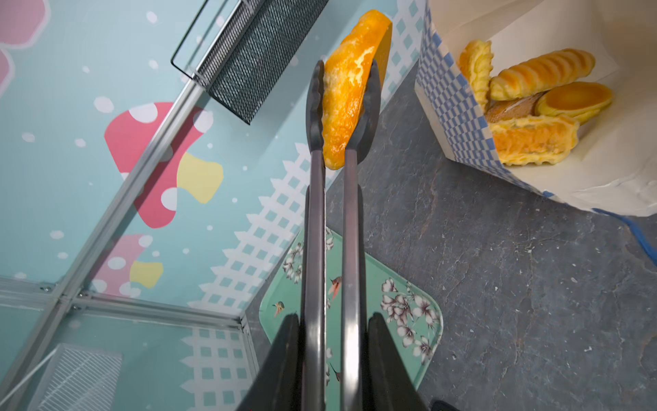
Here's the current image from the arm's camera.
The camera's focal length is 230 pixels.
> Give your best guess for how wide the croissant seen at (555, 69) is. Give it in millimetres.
49 millimetres
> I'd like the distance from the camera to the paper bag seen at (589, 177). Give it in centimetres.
29.6 centimetres
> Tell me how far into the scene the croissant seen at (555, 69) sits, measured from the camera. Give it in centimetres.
32.9 centimetres
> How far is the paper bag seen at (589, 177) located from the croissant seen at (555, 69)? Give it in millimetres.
152 millimetres
